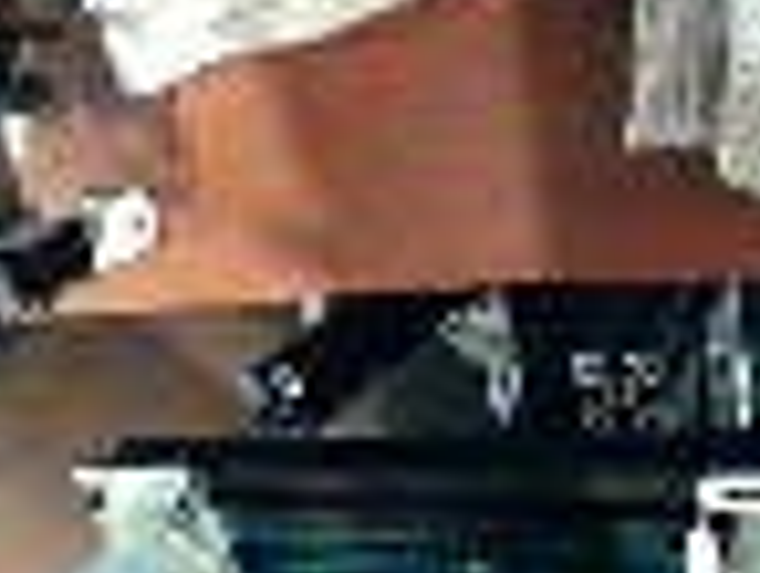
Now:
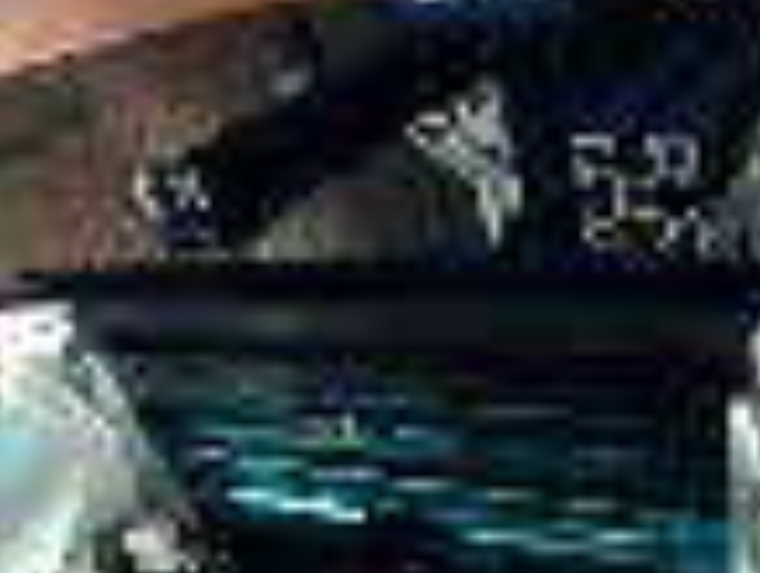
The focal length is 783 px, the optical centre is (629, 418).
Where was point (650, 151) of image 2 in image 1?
[630, 362]
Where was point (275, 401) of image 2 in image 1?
[340, 541]
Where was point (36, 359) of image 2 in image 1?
[149, 510]
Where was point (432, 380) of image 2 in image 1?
[462, 523]
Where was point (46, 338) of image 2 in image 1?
[162, 492]
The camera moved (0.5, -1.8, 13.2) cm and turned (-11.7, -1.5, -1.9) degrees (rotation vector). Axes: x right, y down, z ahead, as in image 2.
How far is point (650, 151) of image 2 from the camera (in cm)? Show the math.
Match in image 1: (630, 362)
Lens distortion: too large to triangulate
Depth by eye ≈ 27.0 cm
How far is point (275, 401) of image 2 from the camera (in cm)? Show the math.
Match in image 1: (340, 541)
Lens distortion: too large to triangulate
Depth by eye ≈ 34.5 cm
